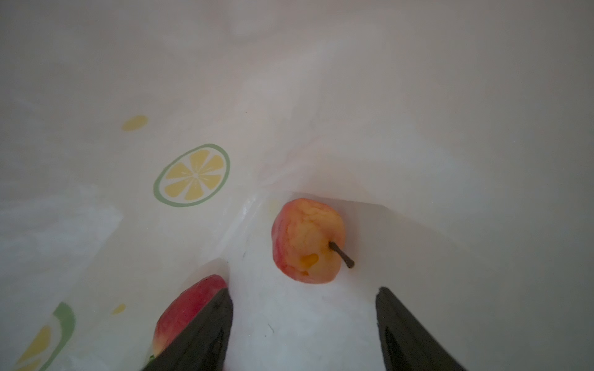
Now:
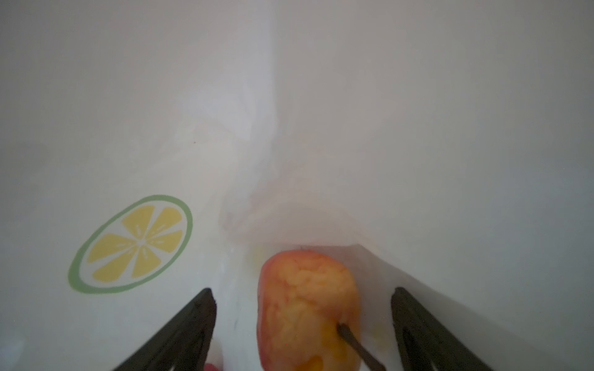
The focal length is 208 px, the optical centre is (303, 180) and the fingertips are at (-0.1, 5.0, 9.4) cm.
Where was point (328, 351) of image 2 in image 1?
[322, 254]
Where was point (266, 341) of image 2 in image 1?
[285, 242]
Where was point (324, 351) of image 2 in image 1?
[320, 253]
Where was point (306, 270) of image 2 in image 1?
[316, 207]
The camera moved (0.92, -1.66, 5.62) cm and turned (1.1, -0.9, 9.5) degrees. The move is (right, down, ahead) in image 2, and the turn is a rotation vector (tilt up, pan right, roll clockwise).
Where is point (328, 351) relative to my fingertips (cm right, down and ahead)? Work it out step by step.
Same point in image 1: (322, 254)
Lens distortion: small
Corrected for the turn = (322, 254) rotated by (-1.1, 0.9, -9.5) degrees = (338, 254)
Shift in y = 254 - 351 = -97 px
Pixels from centre = 254 - 180 = 74 px
Depth = (focal length * move down - pixels from centre * move ahead) / shift = (208 * (-1.66) - 74 * 5.62) / (-97) = (-345.28 - 415.88) / (-97) = -761.16 / (-97) = 7.8 cm
Right of the camera: about 0.9 cm
Down from the camera: about 6.1 cm
Offset = (right, down, depth) - fingertips = (0.9, 6.1, 7.8) - (-0.1, 5.0, 9.4) = (1.0, 1.1, -1.6) cm
If I closed now, would that point be between the fingertips? yes
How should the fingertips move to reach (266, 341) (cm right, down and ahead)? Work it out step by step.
Same point in image 1: (285, 242)
Lens distortion: small
Corrected for the turn = (285, 242) rotated by (-1.1, 0.9, -9.5) degrees = (299, 248)
Shift in y = 248 - 341 = -93 px
Pixels from centre = 248 - 180 = 68 px
Depth = (focal length * move down - pixels from centre * move ahead) / shift = (208 * (-1.66) - 68 * 5.62) / (-93) = (-345.28 - 382.16) / (-93) = -727.44 / (-93) = 7.8 cm
Right of the camera: about -1.4 cm
Down from the camera: about 5.7 cm
Offset = (right, down, depth) - fingertips = (-1.4, 5.7, 7.8) - (-0.1, 5.0, 9.4) = (-1.3, 0.7, -1.6) cm
If I closed now, would that point be between the fingertips? yes
